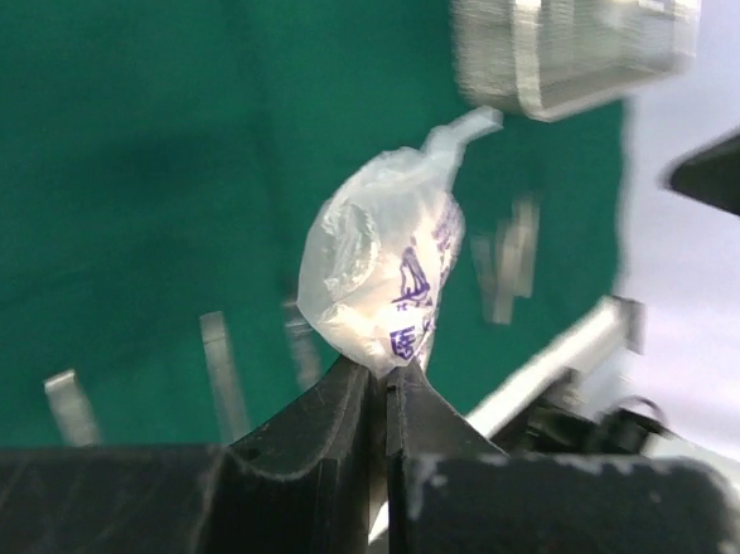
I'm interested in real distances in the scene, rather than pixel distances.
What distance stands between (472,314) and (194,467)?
0.50 m

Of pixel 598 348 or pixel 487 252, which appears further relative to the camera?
pixel 598 348

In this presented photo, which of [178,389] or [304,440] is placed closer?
[304,440]

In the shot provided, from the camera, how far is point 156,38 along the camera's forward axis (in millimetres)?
281

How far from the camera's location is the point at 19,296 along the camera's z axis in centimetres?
26.5

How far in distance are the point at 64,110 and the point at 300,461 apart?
25.3 centimetres

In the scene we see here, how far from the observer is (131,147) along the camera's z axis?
0.28 m

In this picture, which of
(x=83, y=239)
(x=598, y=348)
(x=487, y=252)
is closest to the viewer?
(x=83, y=239)

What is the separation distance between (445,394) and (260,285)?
0.24 metres

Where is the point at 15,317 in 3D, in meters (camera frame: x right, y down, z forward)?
(-0.167, 0.020, 0.265)

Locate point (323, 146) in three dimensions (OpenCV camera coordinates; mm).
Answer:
(-30, -86, 363)

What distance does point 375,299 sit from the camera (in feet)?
0.39

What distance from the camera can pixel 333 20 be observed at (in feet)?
1.14

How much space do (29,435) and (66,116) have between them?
0.16 metres

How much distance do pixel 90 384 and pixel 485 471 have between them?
1.015 feet

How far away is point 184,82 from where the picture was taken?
0.968 feet

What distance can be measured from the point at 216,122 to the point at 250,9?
66 mm

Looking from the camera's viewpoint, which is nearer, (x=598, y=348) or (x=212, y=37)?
(x=212, y=37)

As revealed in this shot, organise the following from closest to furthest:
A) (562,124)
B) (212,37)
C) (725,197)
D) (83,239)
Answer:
1. (725,197)
2. (83,239)
3. (212,37)
4. (562,124)

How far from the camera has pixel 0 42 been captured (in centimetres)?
24.0

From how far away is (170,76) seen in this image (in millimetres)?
290

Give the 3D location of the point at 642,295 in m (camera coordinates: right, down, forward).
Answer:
(0.429, 0.029, 0.832)

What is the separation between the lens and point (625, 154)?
2.232 ft
